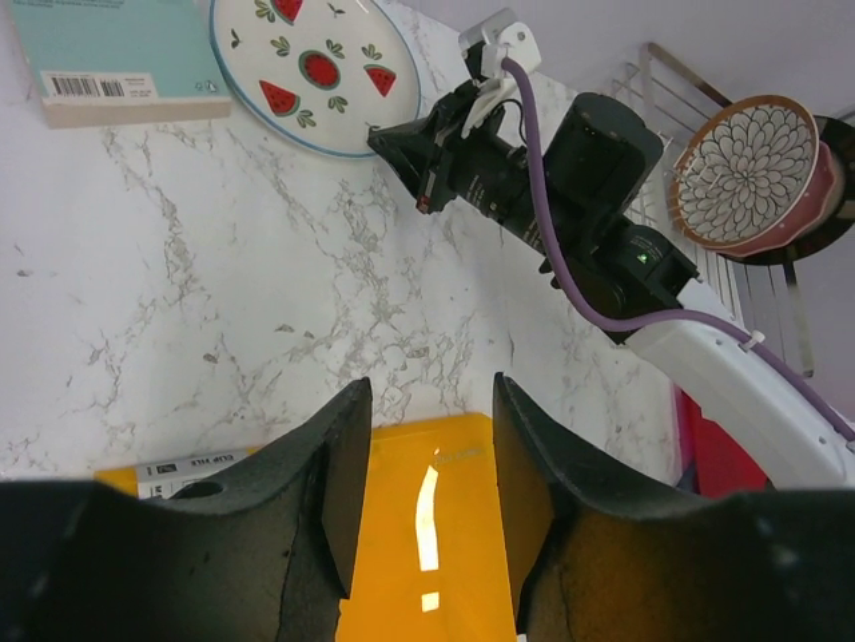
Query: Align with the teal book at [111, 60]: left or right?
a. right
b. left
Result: b
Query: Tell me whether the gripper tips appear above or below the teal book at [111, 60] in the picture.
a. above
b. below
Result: b
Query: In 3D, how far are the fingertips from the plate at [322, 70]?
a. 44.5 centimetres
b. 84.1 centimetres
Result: a
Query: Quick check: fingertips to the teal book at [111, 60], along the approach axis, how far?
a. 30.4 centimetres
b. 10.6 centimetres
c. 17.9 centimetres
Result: a
